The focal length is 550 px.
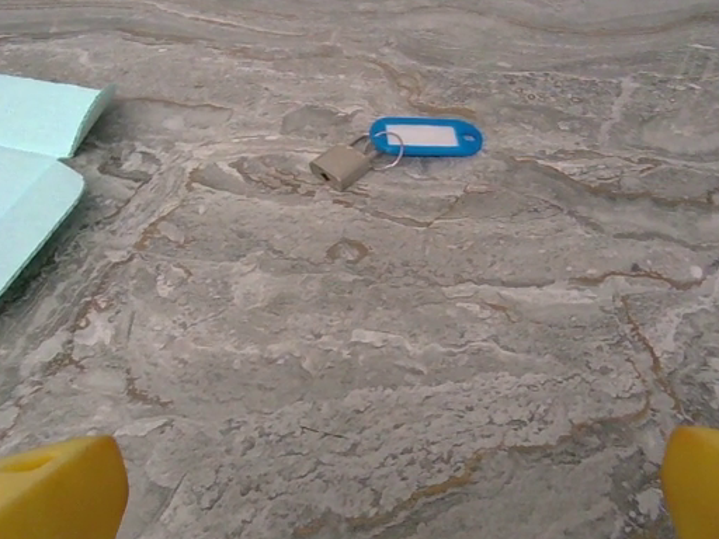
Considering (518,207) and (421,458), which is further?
(518,207)

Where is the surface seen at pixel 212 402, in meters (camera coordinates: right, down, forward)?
(-0.044, 0.039, 0.167)

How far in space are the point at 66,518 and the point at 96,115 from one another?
0.206 meters

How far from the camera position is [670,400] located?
0.523ft

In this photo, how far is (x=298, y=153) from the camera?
0.764 ft

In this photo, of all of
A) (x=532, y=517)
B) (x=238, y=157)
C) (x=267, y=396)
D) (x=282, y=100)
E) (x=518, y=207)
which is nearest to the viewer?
(x=532, y=517)

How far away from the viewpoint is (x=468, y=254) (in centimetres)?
19.6

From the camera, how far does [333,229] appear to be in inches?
8.11

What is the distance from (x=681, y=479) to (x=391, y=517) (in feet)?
0.258

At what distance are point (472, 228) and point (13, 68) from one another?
0.807 ft

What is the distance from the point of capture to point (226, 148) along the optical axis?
0.776 ft

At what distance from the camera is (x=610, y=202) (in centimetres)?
20.9

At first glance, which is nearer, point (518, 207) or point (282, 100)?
point (518, 207)

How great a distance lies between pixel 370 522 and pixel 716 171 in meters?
0.193

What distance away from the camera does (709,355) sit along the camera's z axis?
0.167 meters

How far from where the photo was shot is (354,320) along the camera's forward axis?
0.182m

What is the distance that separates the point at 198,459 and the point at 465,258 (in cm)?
10.7

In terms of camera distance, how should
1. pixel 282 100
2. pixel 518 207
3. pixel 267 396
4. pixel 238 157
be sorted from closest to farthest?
pixel 267 396, pixel 518 207, pixel 238 157, pixel 282 100

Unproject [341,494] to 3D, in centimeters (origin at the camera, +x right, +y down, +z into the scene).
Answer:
(-0.5, 6.0, 14.9)

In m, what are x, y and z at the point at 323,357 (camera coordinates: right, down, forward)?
(-0.011, 0.027, 0.174)

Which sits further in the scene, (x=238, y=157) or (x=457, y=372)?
(x=238, y=157)

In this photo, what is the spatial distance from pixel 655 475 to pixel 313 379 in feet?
0.329

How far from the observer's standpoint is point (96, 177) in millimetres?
229
